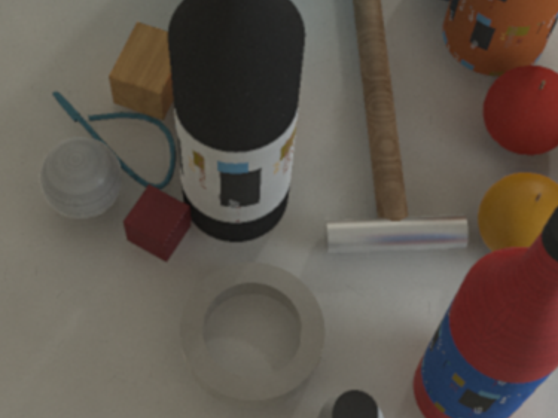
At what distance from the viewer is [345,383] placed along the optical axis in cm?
81.9

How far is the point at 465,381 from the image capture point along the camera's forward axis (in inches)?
27.53

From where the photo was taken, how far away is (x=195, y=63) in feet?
2.13

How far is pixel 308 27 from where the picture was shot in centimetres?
95.8

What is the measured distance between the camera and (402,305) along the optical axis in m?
0.85

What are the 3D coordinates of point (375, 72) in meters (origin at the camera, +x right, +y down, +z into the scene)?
(0.082, -0.116, 0.910)

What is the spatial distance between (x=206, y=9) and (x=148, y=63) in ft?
0.85

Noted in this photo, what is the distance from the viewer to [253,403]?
0.80 metres

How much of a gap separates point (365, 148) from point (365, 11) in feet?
0.41

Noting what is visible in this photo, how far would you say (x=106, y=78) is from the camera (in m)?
0.93

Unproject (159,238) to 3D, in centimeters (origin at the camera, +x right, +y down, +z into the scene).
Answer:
(-9.3, 2.3, 82.2)

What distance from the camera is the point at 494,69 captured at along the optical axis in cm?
92.5

